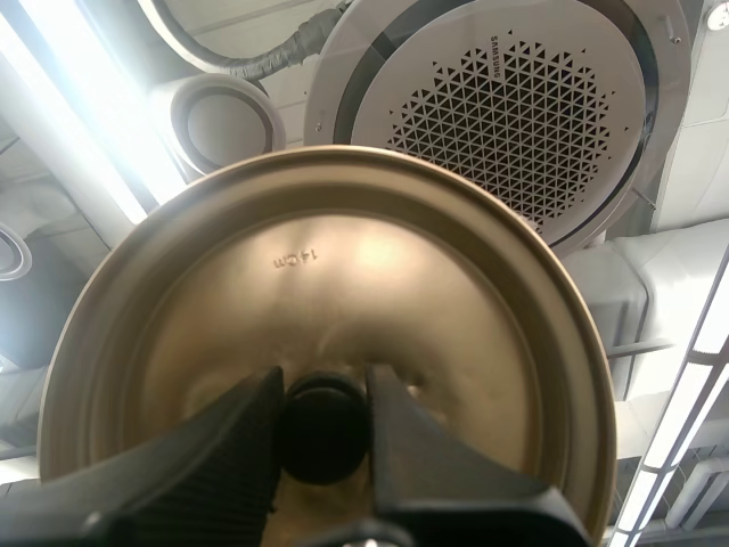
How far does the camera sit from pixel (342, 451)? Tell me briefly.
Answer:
11.9 cm from the camera.
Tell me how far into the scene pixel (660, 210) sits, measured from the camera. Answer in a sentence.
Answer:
That's 190.9 cm.
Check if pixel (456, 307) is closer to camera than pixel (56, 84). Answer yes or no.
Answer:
Yes
